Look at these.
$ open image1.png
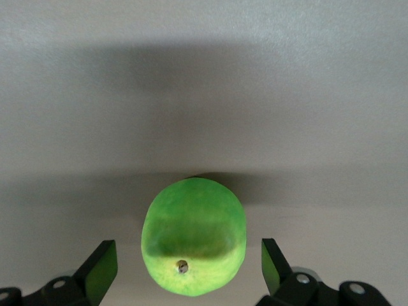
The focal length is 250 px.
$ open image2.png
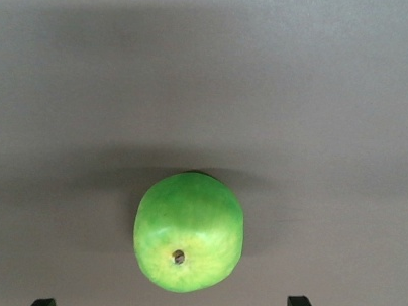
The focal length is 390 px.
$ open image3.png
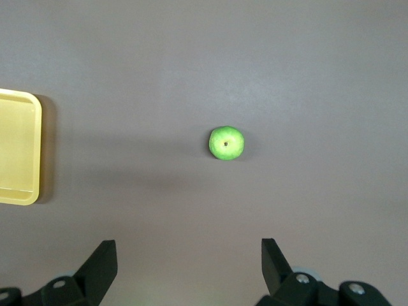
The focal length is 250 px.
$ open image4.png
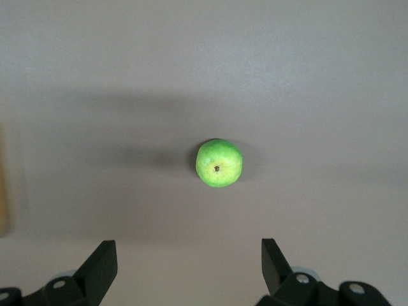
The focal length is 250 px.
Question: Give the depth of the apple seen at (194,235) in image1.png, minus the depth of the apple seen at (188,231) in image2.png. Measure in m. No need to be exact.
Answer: -0.09

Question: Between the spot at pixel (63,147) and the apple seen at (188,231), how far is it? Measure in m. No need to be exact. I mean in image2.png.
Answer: 0.12

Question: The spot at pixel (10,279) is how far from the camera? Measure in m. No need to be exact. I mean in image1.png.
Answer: 0.27

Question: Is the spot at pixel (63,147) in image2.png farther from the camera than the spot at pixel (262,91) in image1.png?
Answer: yes

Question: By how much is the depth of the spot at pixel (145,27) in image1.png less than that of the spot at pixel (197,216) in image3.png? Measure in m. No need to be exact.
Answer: 0.45

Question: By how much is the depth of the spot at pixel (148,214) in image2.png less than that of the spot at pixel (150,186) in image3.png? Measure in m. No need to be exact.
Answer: 0.35

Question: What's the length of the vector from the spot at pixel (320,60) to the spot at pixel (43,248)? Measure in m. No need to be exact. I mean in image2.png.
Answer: 0.26

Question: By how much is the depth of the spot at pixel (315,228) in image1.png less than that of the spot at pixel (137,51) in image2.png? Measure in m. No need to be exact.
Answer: 0.05

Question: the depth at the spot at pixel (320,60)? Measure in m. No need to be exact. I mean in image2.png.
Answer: 0.27

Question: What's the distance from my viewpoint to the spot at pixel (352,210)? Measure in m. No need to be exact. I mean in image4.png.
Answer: 0.47

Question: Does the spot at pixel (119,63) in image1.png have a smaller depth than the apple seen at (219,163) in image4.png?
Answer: yes

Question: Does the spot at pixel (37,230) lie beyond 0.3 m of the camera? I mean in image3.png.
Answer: yes

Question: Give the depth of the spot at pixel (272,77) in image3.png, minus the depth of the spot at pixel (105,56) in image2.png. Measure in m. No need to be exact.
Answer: 0.29

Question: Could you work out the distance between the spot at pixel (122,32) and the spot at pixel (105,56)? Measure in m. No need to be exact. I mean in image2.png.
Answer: 0.02

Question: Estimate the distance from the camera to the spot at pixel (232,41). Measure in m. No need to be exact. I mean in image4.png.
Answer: 0.39

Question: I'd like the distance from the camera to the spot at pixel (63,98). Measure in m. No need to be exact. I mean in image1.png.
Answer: 0.19

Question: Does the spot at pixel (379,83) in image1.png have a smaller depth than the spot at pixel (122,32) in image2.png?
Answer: yes

